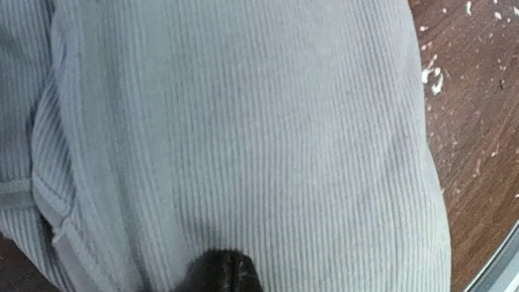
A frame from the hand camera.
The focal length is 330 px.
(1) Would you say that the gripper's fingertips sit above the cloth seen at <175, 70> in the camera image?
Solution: No
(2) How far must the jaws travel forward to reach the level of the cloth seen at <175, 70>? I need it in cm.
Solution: 2.6 cm
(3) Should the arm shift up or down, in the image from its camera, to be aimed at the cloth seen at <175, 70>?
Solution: Up
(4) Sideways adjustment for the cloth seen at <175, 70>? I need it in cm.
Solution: Left: 1.6 cm
